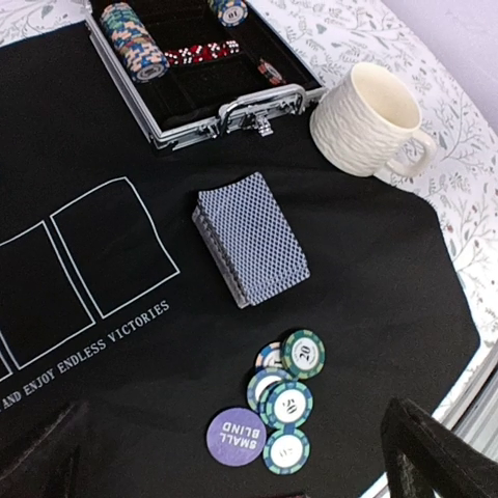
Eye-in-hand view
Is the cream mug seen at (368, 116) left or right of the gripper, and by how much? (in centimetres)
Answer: Right by 11.8 centimetres.
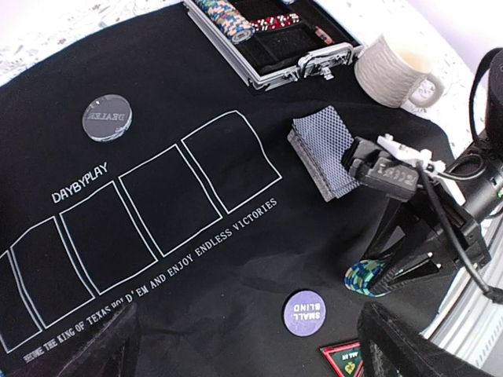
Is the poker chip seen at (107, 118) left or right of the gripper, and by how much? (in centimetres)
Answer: Left by 16.1 centimetres.
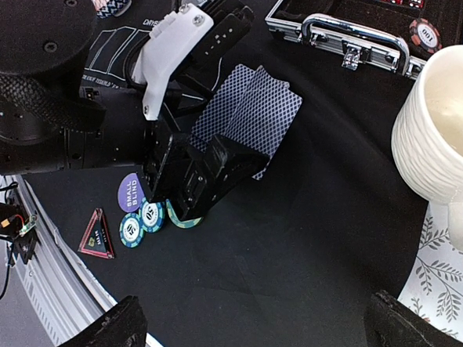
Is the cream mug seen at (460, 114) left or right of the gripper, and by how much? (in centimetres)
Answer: Right by 17.3 centimetres.
